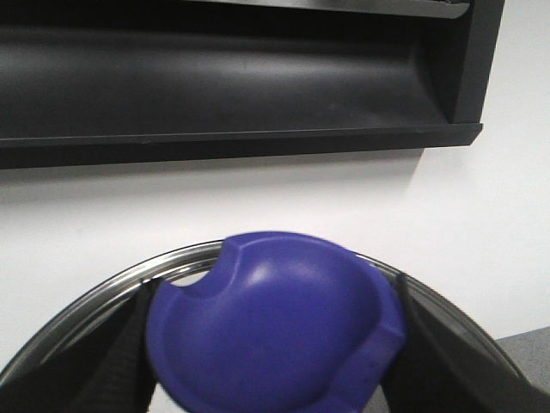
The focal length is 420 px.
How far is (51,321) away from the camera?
145mm

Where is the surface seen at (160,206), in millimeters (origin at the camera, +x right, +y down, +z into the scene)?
(-109, 16, 400)

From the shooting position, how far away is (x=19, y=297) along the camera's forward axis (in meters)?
0.380

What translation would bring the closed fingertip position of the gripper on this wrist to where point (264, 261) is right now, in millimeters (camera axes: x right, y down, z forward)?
(-3, -13, 1)

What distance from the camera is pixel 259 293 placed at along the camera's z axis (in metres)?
0.112

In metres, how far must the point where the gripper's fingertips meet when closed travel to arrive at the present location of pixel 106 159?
0.244

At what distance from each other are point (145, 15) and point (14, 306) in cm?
27.8

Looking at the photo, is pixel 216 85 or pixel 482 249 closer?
pixel 216 85

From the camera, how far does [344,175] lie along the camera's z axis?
45.3 cm

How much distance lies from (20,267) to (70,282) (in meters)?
0.043

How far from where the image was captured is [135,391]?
8.7 centimetres

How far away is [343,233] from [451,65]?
0.651 ft

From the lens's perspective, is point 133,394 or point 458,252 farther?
point 458,252

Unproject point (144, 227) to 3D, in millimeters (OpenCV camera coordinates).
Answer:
(-123, 36, 400)

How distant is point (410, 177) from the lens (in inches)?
18.76

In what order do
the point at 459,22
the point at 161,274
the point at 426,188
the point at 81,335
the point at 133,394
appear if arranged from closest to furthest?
the point at 133,394 < the point at 81,335 < the point at 161,274 < the point at 459,22 < the point at 426,188

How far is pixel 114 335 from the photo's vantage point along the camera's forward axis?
3.16 inches

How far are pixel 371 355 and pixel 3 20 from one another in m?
0.351

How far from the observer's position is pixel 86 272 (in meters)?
0.392

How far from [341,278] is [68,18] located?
1.036 ft

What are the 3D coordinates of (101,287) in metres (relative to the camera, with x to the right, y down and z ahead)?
(-0.064, 0.036, 0.156)

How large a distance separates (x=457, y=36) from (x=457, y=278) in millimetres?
295

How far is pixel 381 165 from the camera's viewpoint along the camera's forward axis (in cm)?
46.3

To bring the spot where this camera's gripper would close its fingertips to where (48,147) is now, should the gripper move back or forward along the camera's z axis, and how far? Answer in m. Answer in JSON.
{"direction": "forward", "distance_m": 0.183}

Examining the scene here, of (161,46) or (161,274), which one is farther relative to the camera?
(161,46)

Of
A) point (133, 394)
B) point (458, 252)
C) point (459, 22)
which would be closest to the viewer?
point (133, 394)

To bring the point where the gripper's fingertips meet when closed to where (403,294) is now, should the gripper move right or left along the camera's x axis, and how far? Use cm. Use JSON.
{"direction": "right", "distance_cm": 3.2}
